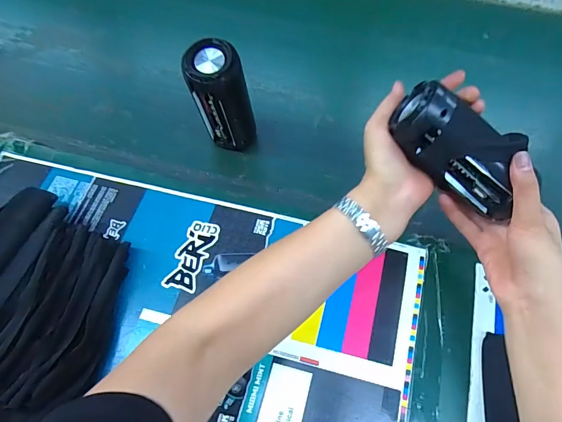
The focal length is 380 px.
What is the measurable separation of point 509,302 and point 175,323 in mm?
280

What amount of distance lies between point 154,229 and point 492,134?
376 millimetres

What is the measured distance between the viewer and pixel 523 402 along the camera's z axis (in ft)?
0.968

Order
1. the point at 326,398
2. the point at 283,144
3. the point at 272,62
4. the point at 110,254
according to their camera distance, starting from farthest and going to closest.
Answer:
1. the point at 272,62
2. the point at 283,144
3. the point at 110,254
4. the point at 326,398

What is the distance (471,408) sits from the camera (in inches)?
13.93

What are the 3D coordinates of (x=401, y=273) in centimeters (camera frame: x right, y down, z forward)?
(13.5, 7.0, 41.6)

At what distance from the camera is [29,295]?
0.386m

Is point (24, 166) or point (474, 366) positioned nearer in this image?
point (474, 366)

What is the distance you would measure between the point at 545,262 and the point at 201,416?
0.292 metres

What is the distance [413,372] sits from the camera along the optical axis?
0.372 m

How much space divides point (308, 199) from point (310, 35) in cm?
33.9

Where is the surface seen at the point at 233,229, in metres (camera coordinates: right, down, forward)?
(-0.055, 0.021, 0.453)

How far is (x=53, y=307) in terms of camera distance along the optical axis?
0.387 meters

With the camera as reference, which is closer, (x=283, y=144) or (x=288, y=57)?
(x=283, y=144)

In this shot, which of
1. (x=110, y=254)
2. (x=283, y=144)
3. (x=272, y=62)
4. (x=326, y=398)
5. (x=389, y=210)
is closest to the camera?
(x=389, y=210)

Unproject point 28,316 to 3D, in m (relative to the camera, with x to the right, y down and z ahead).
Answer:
(-0.239, 0.100, 0.378)

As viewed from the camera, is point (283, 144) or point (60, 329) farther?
point (283, 144)

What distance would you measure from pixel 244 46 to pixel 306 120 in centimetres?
19.9

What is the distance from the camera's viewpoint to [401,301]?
0.402m

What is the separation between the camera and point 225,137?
1.605 feet

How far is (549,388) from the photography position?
0.275 metres

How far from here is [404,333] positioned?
0.389 metres

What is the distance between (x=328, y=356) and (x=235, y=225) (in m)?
0.181
